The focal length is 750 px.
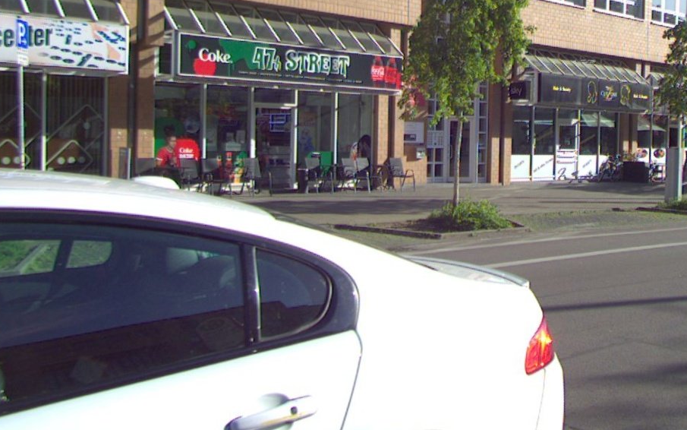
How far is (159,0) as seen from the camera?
21.1m

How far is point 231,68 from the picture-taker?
703 inches

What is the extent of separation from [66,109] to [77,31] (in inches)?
170

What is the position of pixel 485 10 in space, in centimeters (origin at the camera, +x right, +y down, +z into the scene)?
(279, -387, 1436)

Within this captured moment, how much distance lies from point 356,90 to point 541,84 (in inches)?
304

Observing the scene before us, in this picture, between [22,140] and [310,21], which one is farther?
[310,21]

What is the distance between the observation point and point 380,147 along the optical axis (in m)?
22.1

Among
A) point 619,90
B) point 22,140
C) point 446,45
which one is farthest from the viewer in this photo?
point 619,90

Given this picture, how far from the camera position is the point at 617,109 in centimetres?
2952

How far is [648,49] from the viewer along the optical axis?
2865 centimetres

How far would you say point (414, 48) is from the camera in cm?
1462

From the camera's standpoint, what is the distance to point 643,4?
93.5 feet

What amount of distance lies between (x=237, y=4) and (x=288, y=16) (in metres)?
4.02

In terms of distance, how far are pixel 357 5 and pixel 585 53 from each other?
11.3m

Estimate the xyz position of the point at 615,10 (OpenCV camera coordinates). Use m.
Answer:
(10.25, -7.40, 27.18)

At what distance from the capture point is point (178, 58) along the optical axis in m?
17.0

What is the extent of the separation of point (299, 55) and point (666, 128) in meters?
19.9

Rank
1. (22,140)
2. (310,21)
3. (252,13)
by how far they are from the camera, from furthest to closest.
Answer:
(310,21)
(252,13)
(22,140)

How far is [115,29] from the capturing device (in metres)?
16.2

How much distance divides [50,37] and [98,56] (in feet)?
3.25

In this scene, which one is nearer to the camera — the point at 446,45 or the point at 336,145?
the point at 446,45

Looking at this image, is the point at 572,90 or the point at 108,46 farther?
the point at 572,90

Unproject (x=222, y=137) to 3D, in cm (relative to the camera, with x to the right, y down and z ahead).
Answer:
(-310, -196, 1967)
